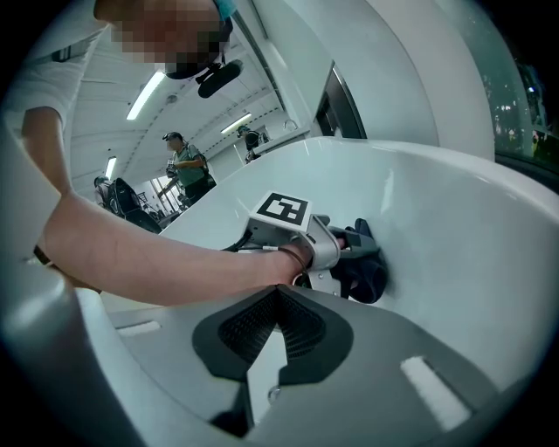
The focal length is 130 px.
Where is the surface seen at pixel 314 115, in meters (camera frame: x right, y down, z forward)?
(0.412, -1.229, 1.282)

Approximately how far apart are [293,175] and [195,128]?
455.1 centimetres

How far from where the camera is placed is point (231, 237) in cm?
64.5

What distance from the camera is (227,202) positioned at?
73.8 centimetres

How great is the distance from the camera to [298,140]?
0.984 metres

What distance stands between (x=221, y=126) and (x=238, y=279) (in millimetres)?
5265

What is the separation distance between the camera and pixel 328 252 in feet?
0.390

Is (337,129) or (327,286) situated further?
(337,129)

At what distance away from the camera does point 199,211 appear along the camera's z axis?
541 millimetres

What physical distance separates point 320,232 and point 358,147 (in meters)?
0.170

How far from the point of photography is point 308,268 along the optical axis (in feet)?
0.424

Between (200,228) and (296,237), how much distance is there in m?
0.504

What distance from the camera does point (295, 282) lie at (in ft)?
0.414

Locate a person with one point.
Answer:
[185,166]

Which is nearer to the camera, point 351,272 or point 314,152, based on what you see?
point 351,272

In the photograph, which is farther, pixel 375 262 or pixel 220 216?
pixel 220 216

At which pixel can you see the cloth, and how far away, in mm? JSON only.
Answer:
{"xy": [371, 274], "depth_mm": 141}

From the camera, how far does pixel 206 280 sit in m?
0.101

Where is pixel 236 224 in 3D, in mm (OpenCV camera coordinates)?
(-238, 25, 717)
